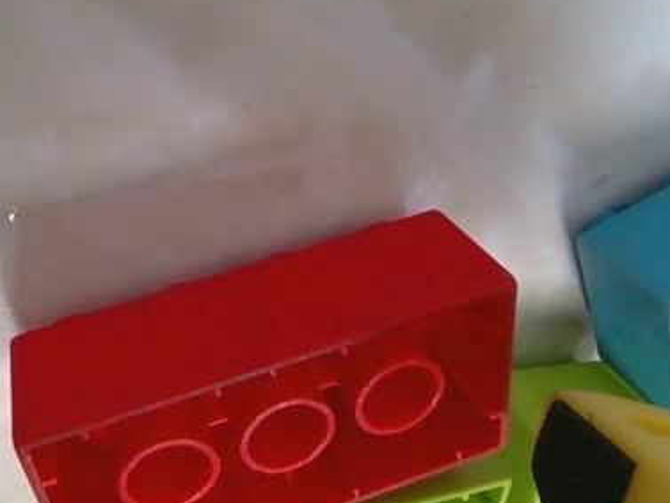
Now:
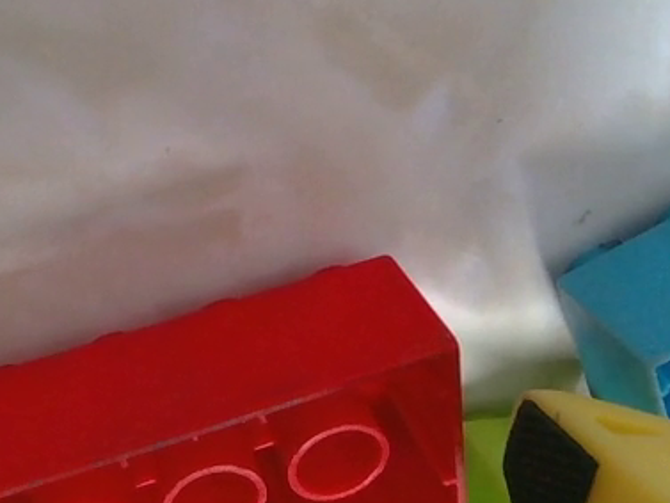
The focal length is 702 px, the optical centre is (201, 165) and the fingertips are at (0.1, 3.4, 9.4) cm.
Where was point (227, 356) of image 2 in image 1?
[299, 298]
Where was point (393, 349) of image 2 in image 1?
[454, 288]
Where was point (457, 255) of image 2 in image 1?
[489, 213]
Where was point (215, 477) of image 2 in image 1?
[291, 410]
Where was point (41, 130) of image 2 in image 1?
[132, 84]
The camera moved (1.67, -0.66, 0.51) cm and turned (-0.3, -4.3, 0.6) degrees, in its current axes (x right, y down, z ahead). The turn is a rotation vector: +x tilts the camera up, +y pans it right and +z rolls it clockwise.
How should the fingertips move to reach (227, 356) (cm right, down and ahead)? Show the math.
In image 1: (299, 298)
Lens distortion: small
Corrected for the turn = (299, 298) rotated by (0.3, 4.3, -0.6) degrees = (355, 295)
Shift in x = 355 − 227 = 128 px
Pixels from centre = 355 − 201 = 154 px
Depth = (focal length × move right − pixels from centre × move ahead) ÷ shift = (702 × 1.67 − 154 × 0.51) ÷ 128 = (1172.34 − 78.54) ÷ 128 = 1093.8 ÷ 128 = 8.5 cm
Right of the camera = (x − centre x) × depth ÷ focal length = (227 − 201) × 8.5 ÷ 702 = 0.3 cm
Down from the camera = (y − centre y) × depth ÷ focal length = (356 − 165) × 8.5 ÷ 702 = 2.3 cm
From the fingertips = (right, down, depth) − fingertips = (0.3, 2.3, 8.5) − (0.1, 3.4, 9.4) = (0.2, -1.1, -0.9) cm
Is that point where the fingertips would close? maybe
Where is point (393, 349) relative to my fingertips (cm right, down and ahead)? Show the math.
In image 1: (454, 288)
Lens distortion: small
Corrected for the turn = (454, 288) rotated by (0.3, 4.3, -0.6) degrees = (516, 285)
Shift in x = 516 − 393 = 123 px
Pixels from centre = 516 − 201 = 315 px
Depth = (focal length × move right − pixels from centre × move ahead) ÷ shift = (702 × 1.67 − 315 × 0.51) ÷ 123 = (1172.34 − 160.65) ÷ 123 = 1011.69 ÷ 123 = 8.2 cm
Right of the camera = (x − centre x) × depth ÷ focal length = (393 − 201) × 8.2 ÷ 702 = 2.2 cm
Down from the camera = (y − centre y) × depth ÷ focal length = (349 − 165) × 8.2 ÷ 702 = 2.1 cm
From the fingertips = (right, down, depth) − fingertips = (2.2, 2.1, 8.2) − (0.1, 3.4, 9.4) = (2.1, -1.3, -1.2) cm
Is that point where the fingertips would close? maybe
